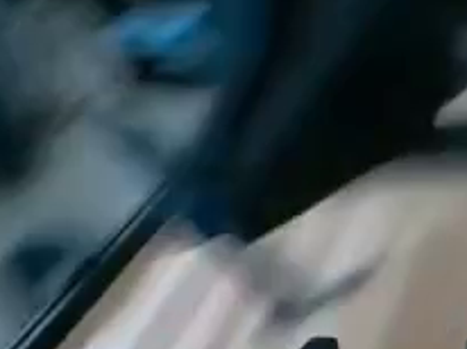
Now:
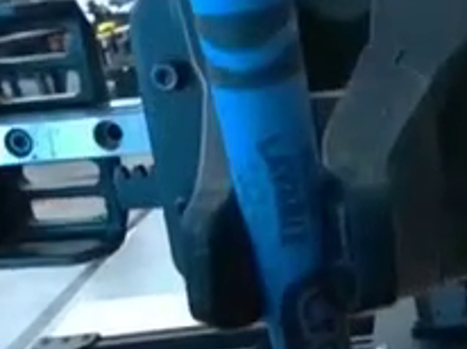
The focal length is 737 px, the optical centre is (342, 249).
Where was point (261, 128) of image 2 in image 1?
moved
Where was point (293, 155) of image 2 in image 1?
moved
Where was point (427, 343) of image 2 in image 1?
out of view
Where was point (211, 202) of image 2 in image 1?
moved
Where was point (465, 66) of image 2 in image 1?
moved
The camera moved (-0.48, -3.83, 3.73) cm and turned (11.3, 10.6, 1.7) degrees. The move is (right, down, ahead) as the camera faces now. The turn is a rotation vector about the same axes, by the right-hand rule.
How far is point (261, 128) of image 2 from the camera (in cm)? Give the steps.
In image 1: it moved, so can't triangulate
Estimated depth ≈ 7.2 cm
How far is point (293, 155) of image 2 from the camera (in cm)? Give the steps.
In image 1: it moved, so can't triangulate
Estimated depth ≈ 7.3 cm
